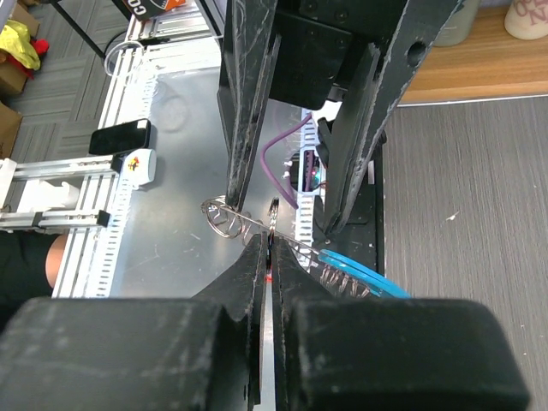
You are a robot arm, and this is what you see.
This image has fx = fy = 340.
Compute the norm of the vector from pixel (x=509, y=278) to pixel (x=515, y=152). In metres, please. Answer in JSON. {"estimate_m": 0.197}
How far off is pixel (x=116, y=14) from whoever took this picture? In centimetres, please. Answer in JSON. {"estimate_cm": 210.9}
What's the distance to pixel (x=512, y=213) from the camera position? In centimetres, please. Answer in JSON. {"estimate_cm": 48.7}
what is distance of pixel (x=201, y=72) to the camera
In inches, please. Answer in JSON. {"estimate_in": 28.6}
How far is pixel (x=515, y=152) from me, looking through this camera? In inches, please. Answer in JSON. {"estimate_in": 20.3}
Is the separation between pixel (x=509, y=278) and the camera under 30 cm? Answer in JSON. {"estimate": false}
